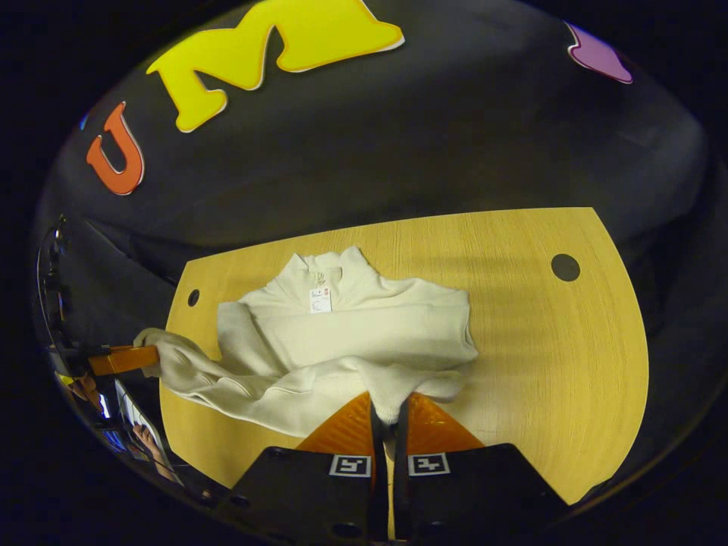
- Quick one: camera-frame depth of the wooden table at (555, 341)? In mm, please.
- approximately 261 millimeters
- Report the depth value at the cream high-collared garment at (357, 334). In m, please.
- approximately 0.36 meters
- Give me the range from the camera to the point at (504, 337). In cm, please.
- approximately 30 centimeters
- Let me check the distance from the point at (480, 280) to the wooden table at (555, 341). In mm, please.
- approximately 166 millimeters
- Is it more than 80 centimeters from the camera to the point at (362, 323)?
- nope
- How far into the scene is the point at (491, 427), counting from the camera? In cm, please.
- approximately 23 centimeters
